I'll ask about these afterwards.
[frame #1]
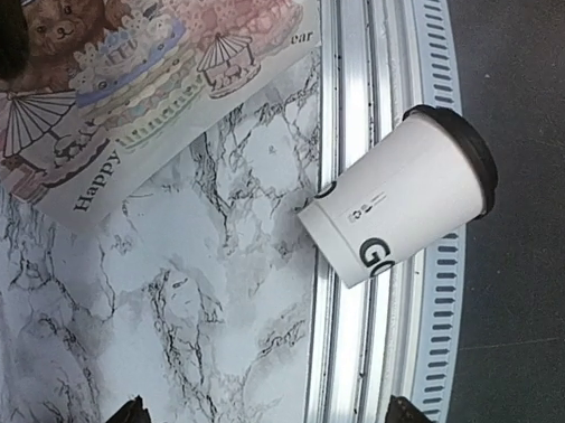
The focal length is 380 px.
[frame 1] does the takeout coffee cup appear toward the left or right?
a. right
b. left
a. right
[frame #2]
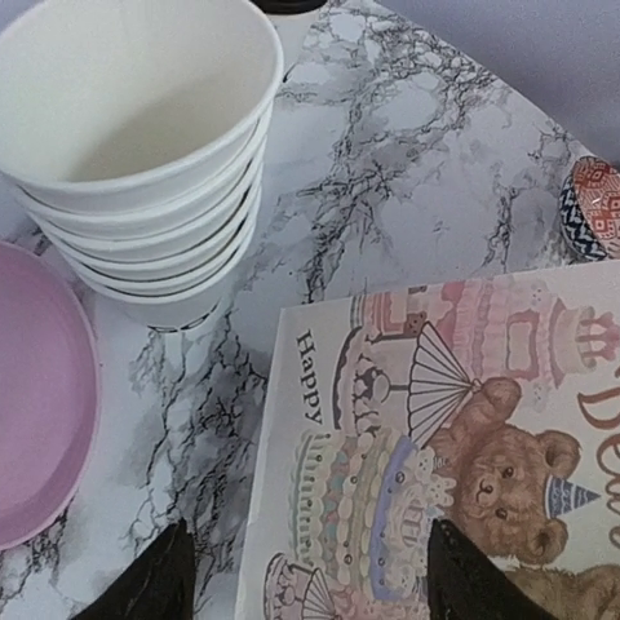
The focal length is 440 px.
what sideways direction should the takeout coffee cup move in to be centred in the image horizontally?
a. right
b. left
a. right
